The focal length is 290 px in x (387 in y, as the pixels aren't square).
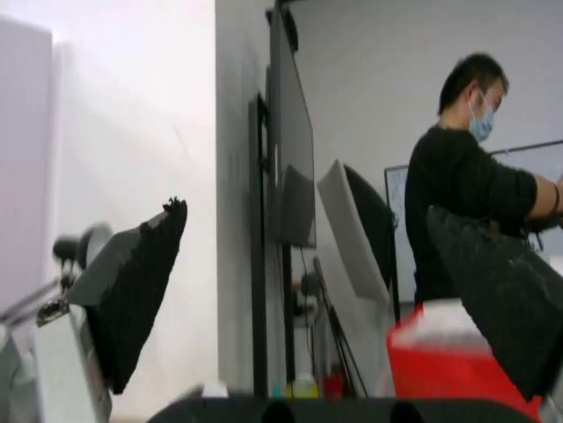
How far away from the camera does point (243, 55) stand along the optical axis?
117.0cm

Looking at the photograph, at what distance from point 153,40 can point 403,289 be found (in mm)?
2437

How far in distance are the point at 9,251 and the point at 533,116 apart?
3720 millimetres

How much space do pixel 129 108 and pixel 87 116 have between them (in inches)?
7.19

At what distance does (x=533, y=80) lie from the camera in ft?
8.658

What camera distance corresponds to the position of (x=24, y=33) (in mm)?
1022

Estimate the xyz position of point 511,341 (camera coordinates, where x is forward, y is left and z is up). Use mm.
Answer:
(83, -66, -28)

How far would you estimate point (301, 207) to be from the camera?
3.585ft

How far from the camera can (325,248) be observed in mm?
3035

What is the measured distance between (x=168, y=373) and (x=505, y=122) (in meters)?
3.201

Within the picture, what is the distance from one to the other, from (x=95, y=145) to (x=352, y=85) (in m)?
2.671

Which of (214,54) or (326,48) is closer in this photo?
(214,54)

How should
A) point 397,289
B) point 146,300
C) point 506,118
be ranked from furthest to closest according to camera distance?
1. point 506,118
2. point 397,289
3. point 146,300

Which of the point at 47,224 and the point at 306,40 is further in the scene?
the point at 306,40

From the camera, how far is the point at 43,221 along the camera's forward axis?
1.036m

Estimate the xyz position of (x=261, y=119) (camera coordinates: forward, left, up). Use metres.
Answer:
(1.024, 0.080, 0.248)

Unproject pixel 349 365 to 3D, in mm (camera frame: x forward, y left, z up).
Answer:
(2816, -646, -1144)

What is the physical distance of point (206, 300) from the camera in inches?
34.18

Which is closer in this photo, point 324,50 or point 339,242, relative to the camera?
point 339,242

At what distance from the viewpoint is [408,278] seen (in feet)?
8.514

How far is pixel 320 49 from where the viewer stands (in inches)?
127.97

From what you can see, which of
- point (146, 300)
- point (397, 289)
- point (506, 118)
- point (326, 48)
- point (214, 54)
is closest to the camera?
point (146, 300)

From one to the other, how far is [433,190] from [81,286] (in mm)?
1126
